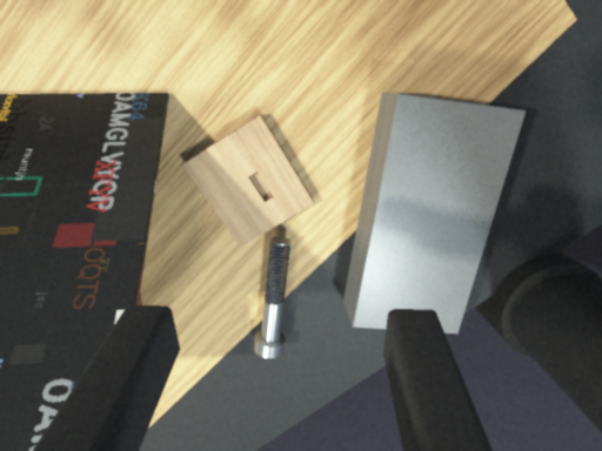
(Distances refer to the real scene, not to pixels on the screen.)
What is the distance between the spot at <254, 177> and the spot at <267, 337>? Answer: 4.9 inches
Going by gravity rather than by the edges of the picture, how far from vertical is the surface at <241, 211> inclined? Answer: 90°
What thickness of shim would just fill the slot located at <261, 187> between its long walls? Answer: 0.3 inches
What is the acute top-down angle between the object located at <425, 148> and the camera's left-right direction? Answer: 83°
